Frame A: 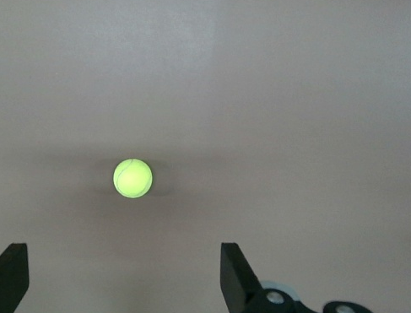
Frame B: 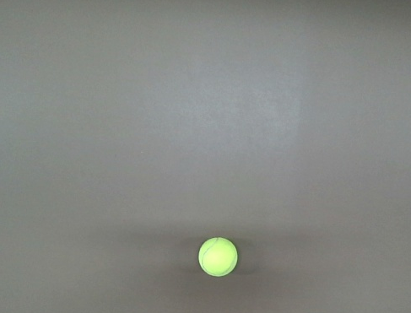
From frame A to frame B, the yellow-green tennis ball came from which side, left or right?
Left.
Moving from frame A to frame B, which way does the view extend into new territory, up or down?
Up.
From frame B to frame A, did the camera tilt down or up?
Down.
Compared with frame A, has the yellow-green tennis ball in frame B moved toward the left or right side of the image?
Right.
